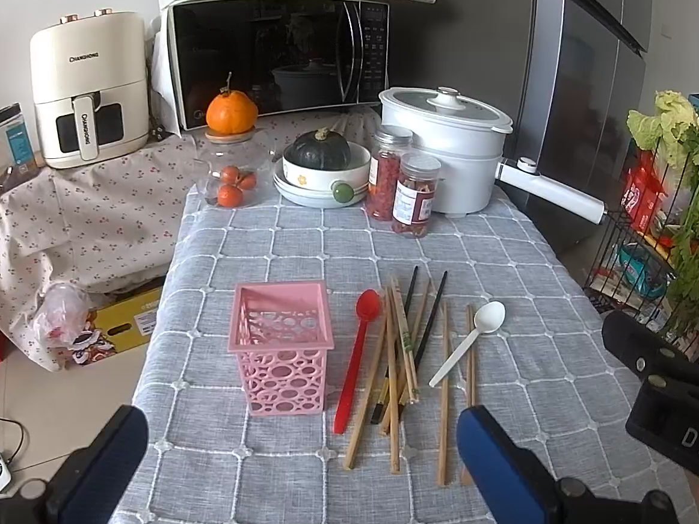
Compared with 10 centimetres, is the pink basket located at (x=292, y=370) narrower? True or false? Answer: true
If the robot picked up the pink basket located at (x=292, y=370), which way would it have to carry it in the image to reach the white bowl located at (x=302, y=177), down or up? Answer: up
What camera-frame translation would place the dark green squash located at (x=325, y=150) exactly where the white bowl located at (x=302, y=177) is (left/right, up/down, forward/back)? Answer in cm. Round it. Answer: left 4 centimetres, then down 5 centimetres, then forward 0 centimetres
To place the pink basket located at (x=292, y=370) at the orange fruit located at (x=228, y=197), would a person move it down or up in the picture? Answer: up
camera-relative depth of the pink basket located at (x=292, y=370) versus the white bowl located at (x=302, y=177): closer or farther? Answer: closer
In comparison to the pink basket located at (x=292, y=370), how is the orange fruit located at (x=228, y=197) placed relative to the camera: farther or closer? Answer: farther
